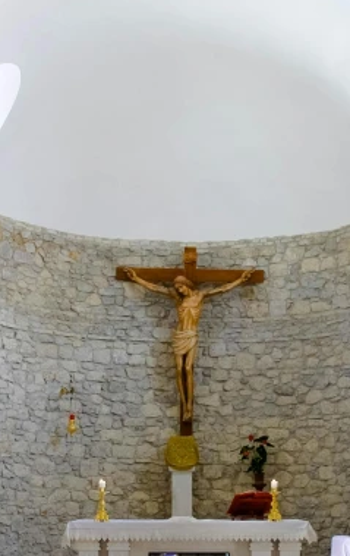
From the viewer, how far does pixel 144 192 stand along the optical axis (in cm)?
1371

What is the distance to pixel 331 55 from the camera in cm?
1187

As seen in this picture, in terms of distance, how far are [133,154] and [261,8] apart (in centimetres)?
284

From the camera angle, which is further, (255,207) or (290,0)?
(255,207)

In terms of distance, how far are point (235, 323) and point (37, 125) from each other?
3746 millimetres

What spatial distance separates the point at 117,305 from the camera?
13546mm

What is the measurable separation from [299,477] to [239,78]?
17.4 ft

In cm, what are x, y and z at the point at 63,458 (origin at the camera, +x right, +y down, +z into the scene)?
(-149, 240, 1277)

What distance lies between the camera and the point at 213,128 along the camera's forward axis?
44.3 ft

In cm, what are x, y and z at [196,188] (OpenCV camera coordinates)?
(31, -123, 1374)

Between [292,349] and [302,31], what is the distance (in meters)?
4.14

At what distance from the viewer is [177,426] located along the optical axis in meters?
13.3

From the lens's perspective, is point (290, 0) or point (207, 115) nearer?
point (290, 0)

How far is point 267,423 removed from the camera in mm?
13172

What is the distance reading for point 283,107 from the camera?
1310 centimetres

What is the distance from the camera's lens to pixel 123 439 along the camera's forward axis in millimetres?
13149

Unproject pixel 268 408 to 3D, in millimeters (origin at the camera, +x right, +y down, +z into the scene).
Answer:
(1291, 1790, 13220)

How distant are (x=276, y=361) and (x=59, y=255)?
3.31m

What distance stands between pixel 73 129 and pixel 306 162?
3136 millimetres

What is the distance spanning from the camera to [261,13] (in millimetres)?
11772
